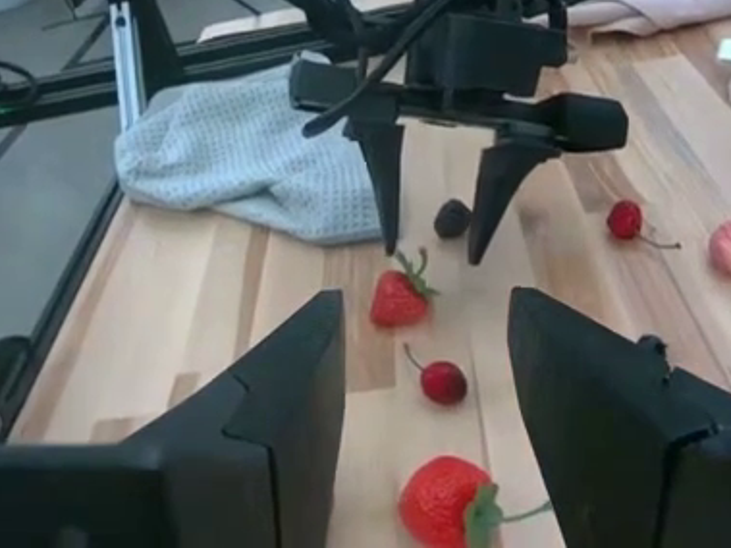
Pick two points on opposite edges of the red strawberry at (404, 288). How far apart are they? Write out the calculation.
Physical span ~ 3.1 cm
Opposite edges: (374, 291), (428, 286)
Apparent span = sqrt((428 - 374)**2 + (291 - 286)**2) = 54 px
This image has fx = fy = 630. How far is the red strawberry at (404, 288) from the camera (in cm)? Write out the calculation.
Distance from the camera = focal length * physical span / apparent span = 630 * 3.1 / 54 = 36.2 cm
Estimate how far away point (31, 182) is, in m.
2.368
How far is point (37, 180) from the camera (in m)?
2.375
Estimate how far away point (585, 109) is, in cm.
33.4
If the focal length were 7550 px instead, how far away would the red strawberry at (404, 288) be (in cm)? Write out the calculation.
Distance from the camera = focal length * physical span / apparent span = 7550 * 3.1 / 54 = 433.4 cm
